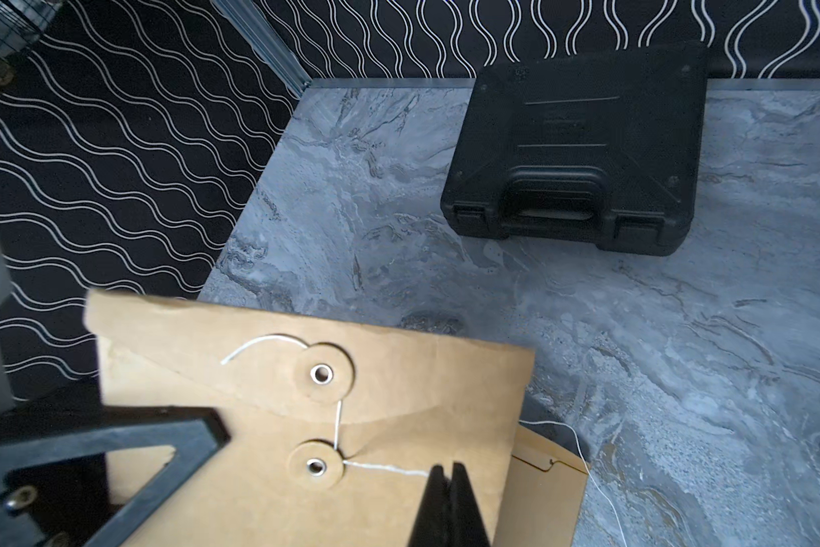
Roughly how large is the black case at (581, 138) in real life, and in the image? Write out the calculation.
Actual size: about 23.1 cm
Edge pixels: (462, 127), (699, 150)
Size in pixels = sqrt((699 - 462)^2 + (150 - 127)^2) = 238 px
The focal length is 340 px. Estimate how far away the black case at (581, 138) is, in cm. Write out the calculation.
Distance from the camera = focal length * actual size / size in pixels = 340 * 23.1 / 238 = 33.0 cm
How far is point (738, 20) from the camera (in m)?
0.342
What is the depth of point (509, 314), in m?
0.366
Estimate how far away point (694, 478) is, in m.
0.269
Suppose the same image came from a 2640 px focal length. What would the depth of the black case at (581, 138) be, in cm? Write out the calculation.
Distance from the camera = focal length * actual size / size in pixels = 2640 * 23.1 / 238 = 256.2 cm
